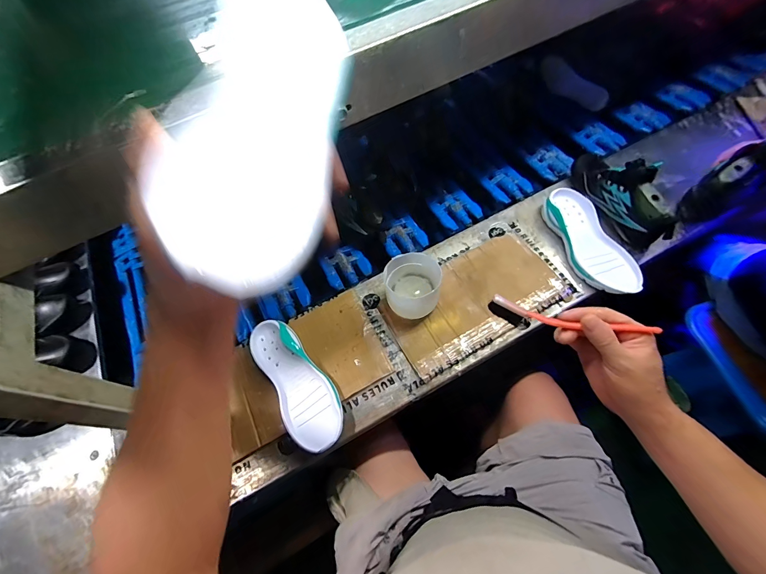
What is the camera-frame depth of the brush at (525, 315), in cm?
36.5
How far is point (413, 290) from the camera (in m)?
0.546
